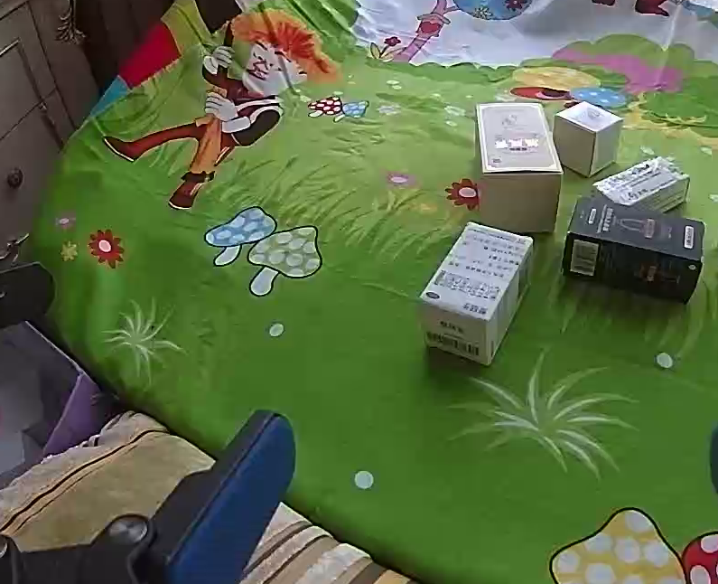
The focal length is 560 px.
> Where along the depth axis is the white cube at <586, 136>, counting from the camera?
The white cube at <586, 136> sits about 37.4 cm away.
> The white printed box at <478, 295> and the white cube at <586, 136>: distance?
Close to 18.0 cm.
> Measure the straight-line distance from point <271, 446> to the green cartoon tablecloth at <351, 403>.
About 19.2 cm.
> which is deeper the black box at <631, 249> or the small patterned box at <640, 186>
The small patterned box is the more distant one.
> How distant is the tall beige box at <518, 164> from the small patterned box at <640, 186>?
My estimate is 9.4 cm.
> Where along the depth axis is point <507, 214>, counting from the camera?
Roughly 35.2 cm from the viewpoint.
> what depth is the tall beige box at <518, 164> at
Depth: 33.4 cm.
